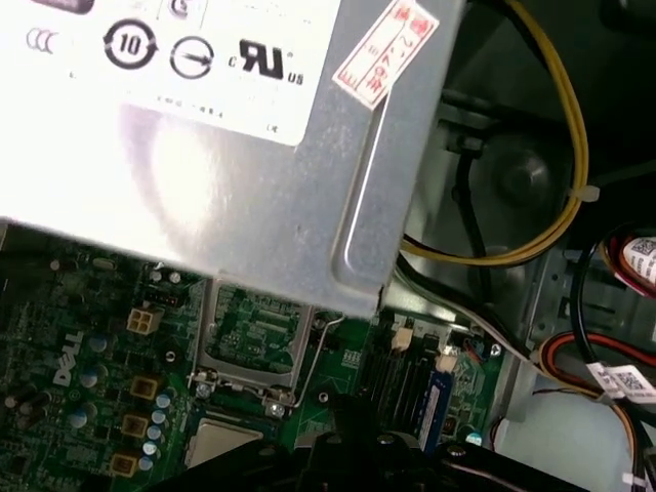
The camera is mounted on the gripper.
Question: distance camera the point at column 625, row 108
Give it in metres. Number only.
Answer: 0.168

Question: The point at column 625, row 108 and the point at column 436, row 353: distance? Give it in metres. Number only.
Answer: 0.131

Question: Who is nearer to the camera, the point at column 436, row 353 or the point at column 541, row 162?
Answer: point at column 436, row 353

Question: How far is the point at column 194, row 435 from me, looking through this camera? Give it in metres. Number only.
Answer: 0.189

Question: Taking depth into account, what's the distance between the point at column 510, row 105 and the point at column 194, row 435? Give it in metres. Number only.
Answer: 0.218

